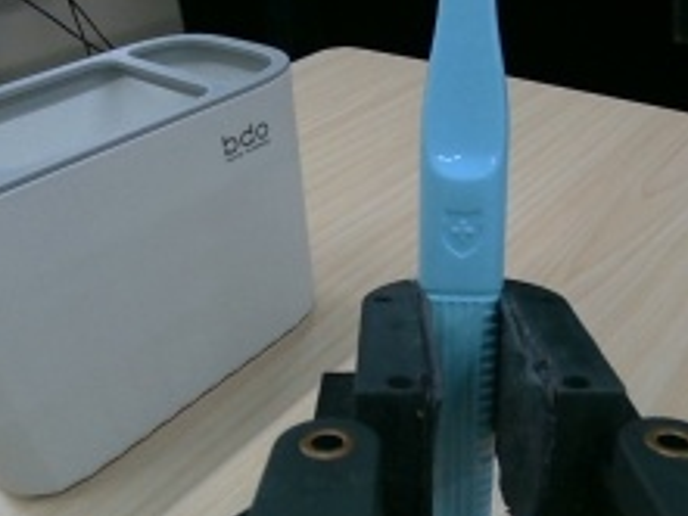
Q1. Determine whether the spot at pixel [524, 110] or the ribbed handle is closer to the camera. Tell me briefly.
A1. The ribbed handle, I think.

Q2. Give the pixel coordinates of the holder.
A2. [57, 275]

